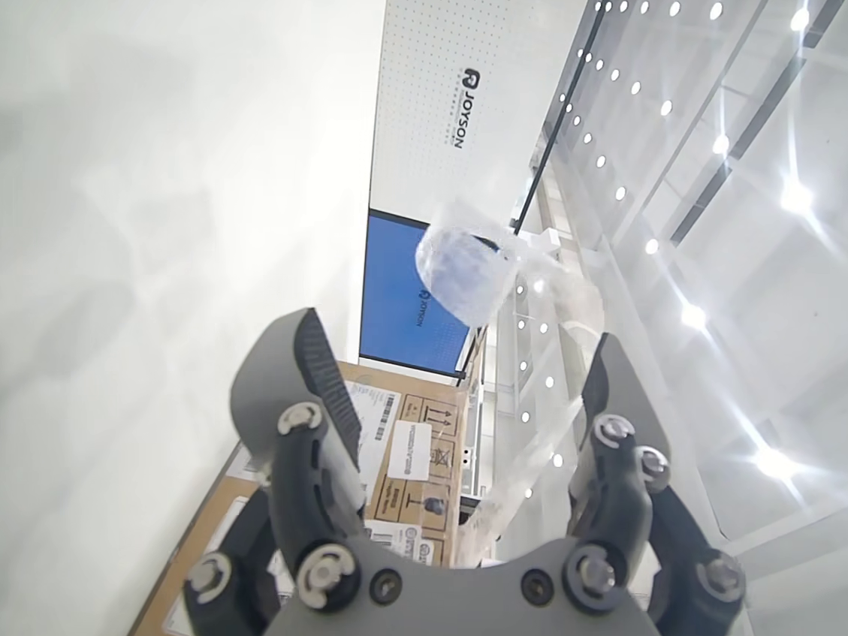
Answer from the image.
To grasp the white label near <413, 438>, the gripper must open about 30 millimeters.
The camera's distance to the white label near <413, 438> comes out to 293 millimeters.
End to end, the white label near <413, 438> spans about 47 millimeters.
